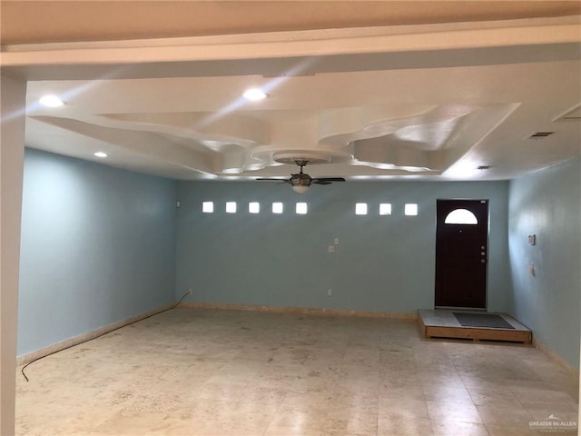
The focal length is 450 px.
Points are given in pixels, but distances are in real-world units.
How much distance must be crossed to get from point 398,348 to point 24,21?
562 cm

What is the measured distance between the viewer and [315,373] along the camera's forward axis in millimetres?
4953

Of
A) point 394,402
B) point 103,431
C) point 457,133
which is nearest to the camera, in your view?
point 103,431

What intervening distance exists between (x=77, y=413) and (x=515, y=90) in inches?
163

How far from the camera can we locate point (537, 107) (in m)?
2.99

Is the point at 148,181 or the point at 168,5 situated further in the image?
the point at 148,181

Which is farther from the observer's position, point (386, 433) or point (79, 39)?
point (386, 433)

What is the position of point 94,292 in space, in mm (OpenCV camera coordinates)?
(-2770, 1061, 6383)

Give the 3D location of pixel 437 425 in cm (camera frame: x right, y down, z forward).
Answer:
(121, 171, 371)

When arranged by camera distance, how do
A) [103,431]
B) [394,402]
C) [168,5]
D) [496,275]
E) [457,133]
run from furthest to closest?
1. [496,275]
2. [457,133]
3. [394,402]
4. [103,431]
5. [168,5]

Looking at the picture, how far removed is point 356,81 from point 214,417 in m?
2.94

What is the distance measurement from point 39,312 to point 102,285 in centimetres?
124

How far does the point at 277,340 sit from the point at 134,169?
3.40 m

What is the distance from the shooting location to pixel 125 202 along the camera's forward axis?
7.13 metres

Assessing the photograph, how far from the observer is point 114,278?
6.88 metres

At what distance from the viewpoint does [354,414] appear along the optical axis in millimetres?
3898

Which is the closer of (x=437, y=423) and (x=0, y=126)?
(x=0, y=126)

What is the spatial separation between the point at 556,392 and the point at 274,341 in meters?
3.44

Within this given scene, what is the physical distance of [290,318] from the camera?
26.1ft

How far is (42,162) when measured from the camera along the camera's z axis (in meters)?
5.35

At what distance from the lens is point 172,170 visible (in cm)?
698

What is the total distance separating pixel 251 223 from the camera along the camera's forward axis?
341 inches

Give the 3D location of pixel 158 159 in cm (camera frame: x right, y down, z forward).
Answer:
(-171, -76, 584)
